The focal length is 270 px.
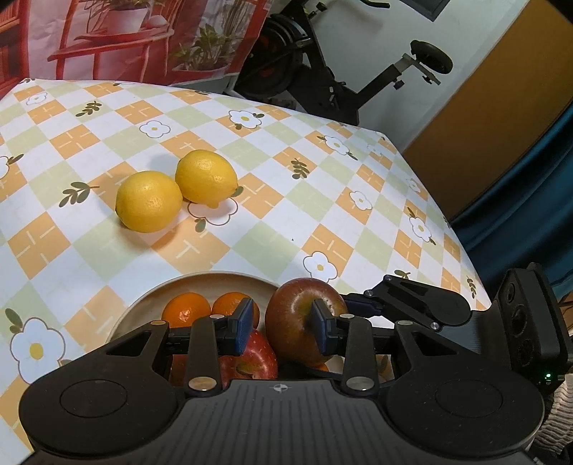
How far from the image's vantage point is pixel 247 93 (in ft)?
4.297

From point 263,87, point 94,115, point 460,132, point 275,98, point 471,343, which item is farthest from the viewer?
point 275,98

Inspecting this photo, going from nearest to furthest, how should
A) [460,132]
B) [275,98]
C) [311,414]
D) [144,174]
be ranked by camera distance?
[311,414] → [144,174] → [460,132] → [275,98]

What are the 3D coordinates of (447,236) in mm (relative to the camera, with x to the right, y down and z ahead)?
(341, -10, 475)

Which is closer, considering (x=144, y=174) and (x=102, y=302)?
(x=102, y=302)

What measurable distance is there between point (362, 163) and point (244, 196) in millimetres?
278

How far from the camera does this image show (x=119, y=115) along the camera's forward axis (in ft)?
0.973

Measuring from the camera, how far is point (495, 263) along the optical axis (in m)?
0.617

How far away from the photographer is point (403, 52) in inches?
40.01

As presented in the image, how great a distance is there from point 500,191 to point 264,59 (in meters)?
1.228

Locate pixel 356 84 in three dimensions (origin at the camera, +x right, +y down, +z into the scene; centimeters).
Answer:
(41.0, -86.4, 124.6)

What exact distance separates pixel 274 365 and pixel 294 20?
1.408 m

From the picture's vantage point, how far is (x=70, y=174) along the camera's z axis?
0.219 metres

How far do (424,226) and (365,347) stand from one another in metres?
0.445

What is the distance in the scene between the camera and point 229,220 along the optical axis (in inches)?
10.99

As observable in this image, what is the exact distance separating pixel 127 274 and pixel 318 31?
158.7cm

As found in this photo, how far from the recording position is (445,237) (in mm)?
470

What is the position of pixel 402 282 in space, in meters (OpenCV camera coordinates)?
(0.106, 0.036, 0.217)

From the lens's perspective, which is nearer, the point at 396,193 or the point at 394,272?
the point at 394,272

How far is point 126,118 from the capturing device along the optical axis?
29.8 centimetres

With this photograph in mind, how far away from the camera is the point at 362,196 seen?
41.4 cm

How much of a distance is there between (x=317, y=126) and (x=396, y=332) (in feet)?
1.593

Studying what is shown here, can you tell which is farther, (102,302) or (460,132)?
(460,132)
